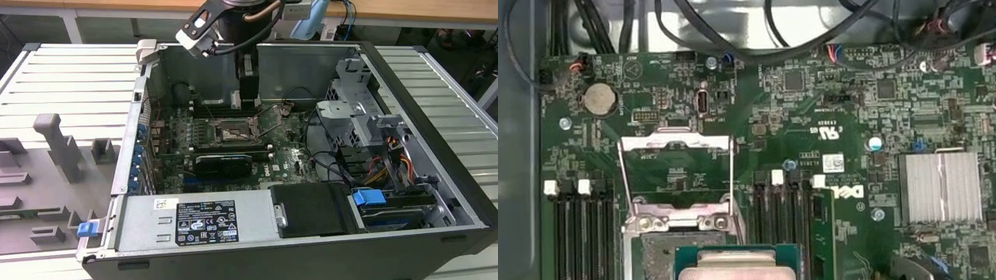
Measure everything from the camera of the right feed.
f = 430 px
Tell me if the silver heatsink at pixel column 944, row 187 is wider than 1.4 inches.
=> yes
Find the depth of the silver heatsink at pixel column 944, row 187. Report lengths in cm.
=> ~25.6 centimeters
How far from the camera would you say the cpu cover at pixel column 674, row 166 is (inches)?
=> ~10.6 inches
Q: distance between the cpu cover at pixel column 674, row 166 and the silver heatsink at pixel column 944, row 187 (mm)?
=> ~164 millimeters
